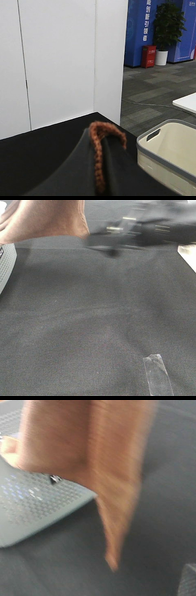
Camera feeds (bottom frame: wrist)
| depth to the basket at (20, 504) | 356 mm |
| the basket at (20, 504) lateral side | left |
